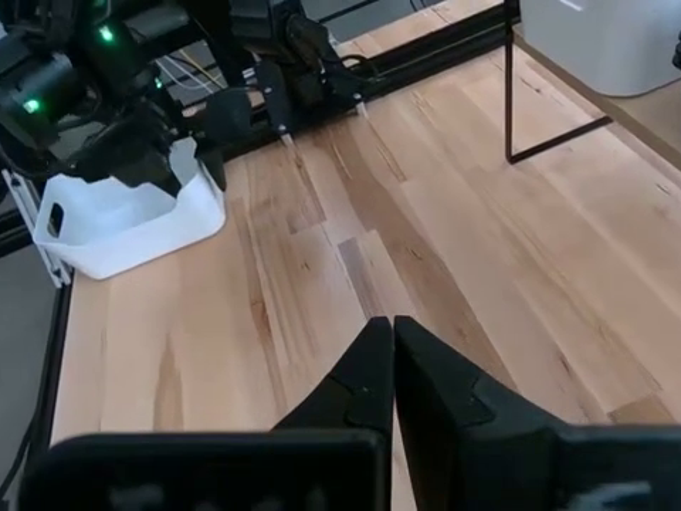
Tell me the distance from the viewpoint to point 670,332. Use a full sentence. The distance between the lens and point 670,332 is 33.8 centimeters.
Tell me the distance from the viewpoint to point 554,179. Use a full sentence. The distance between the lens and point 554,179 is 45.8 centimeters.
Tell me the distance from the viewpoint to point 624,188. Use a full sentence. The distance between the lens and point 624,188 is 42.8 centimeters.
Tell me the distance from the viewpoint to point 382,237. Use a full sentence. The distance between the lens and point 382,237 is 47.4 centimeters.
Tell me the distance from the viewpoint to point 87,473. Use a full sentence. The distance between the lens and point 87,473 is 3.6 centimeters.
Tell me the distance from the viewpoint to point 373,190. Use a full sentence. The distance between the lens and point 373,190 is 52.1 centimeters.
